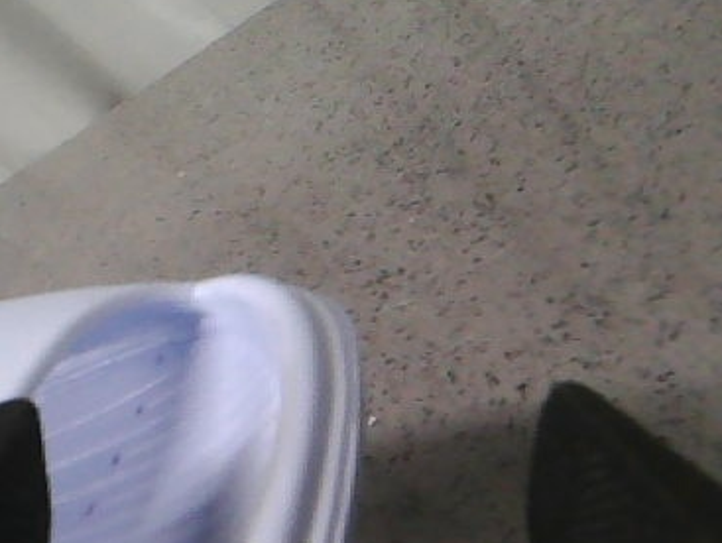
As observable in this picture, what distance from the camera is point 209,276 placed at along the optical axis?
40.9cm

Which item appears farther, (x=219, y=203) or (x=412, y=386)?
(x=219, y=203)

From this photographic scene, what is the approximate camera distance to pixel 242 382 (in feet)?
0.59

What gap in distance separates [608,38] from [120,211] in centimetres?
29.6

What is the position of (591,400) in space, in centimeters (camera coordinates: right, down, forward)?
(2.6, 1.4, 11.2)

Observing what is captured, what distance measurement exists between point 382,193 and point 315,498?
21.2cm

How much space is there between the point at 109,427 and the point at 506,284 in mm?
134

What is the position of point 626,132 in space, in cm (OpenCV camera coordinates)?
(7.7, -4.1, 28.7)

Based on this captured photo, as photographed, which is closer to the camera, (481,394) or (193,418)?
(193,418)

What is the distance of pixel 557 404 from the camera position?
112 mm

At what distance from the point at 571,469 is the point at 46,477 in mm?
60

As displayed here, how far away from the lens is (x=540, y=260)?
11.03 inches

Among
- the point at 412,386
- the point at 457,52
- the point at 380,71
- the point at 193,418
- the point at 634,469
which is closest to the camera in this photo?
the point at 634,469

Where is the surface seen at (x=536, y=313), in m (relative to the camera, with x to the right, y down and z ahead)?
(0.048, 0.011, 0.270)

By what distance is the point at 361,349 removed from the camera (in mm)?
311

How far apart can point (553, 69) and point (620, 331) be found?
11.7cm

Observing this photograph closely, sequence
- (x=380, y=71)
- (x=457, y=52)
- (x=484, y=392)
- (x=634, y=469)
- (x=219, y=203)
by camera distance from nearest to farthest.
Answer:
(x=634, y=469) < (x=484, y=392) < (x=457, y=52) < (x=380, y=71) < (x=219, y=203)

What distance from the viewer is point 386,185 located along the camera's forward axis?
1.172ft

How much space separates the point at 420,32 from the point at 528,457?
0.729 ft

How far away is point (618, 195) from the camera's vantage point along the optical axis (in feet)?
0.90

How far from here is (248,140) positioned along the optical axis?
462mm

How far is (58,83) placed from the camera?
0.63 meters

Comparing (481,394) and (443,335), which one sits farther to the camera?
(443,335)
